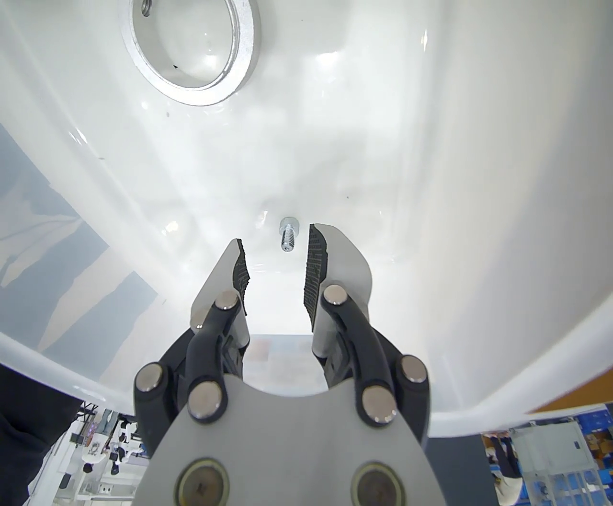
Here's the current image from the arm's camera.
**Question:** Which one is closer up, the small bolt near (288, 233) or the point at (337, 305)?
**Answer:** point at (337, 305)

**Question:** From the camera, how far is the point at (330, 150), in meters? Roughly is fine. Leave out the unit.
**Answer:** 0.12

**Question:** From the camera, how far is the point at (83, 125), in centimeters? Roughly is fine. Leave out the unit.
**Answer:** 12

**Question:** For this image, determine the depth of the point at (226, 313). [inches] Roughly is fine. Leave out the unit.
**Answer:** 3

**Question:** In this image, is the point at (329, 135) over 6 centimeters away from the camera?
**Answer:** Yep.

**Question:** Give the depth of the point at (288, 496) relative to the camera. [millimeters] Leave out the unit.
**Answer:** 43

